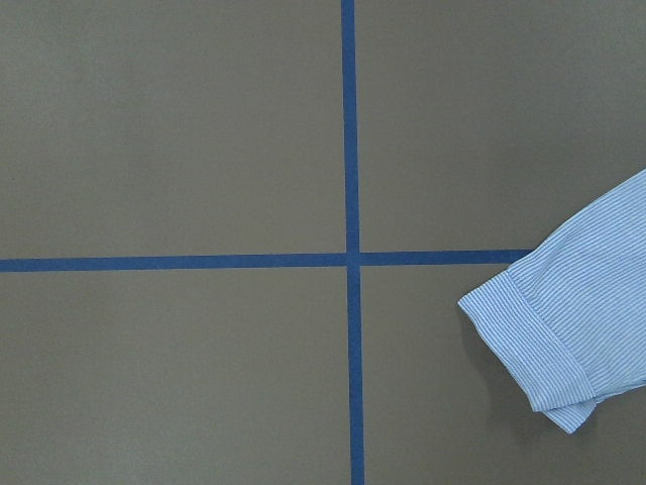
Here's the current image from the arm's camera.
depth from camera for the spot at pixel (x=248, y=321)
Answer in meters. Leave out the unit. 0.353
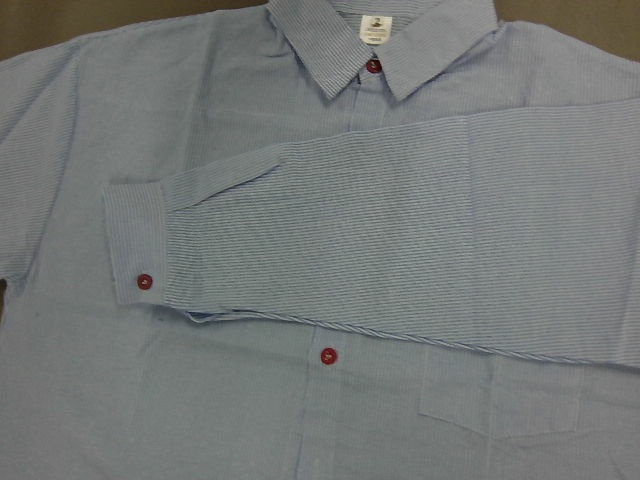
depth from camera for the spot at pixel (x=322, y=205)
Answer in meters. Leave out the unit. 0.372
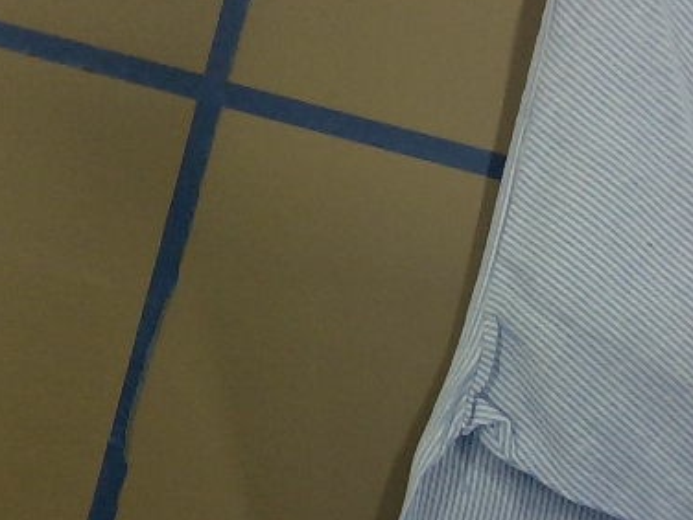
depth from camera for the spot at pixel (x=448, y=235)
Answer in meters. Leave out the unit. 0.327
